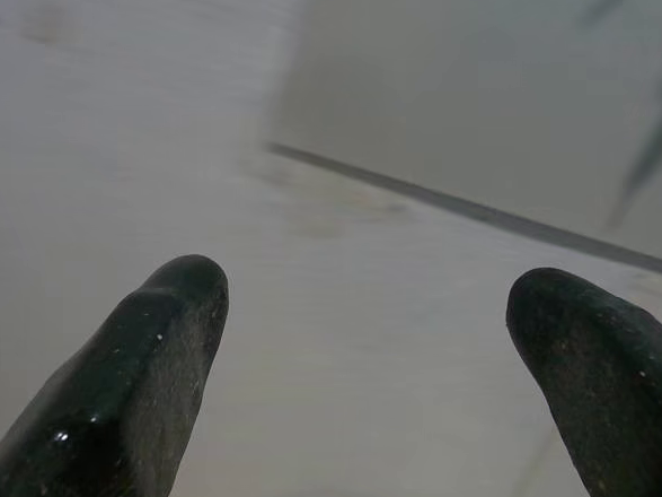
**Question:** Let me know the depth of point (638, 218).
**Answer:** 29.8 centimeters

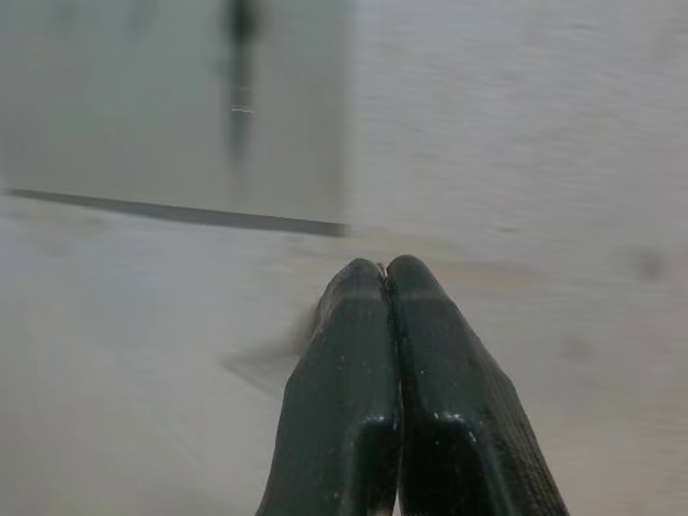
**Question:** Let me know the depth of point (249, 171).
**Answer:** 30.2 centimeters

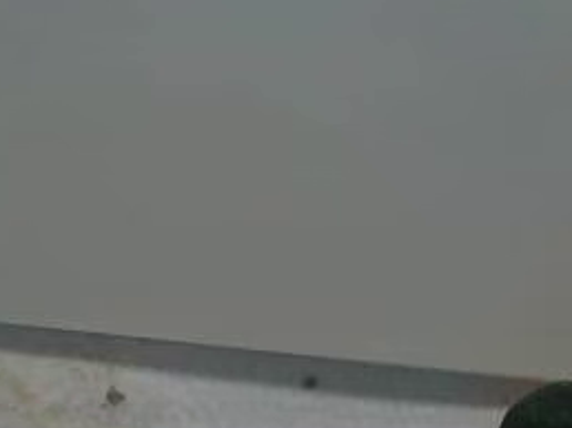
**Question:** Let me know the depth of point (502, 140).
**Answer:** 23.4 centimeters

